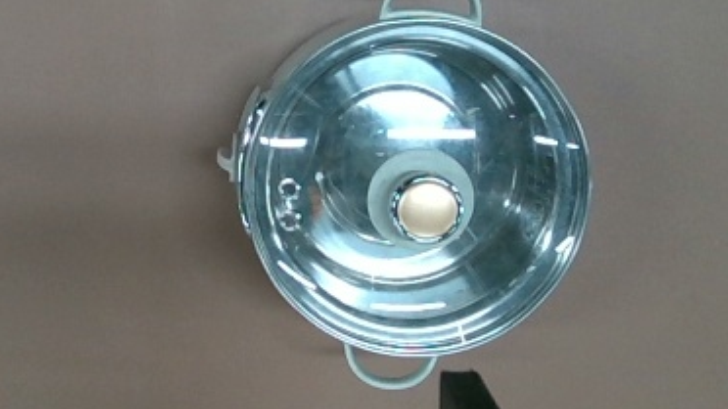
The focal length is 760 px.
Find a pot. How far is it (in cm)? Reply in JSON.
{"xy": [408, 161], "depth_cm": 50.2}
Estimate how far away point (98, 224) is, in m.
0.681
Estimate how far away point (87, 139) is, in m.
0.673
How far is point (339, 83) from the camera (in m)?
0.592
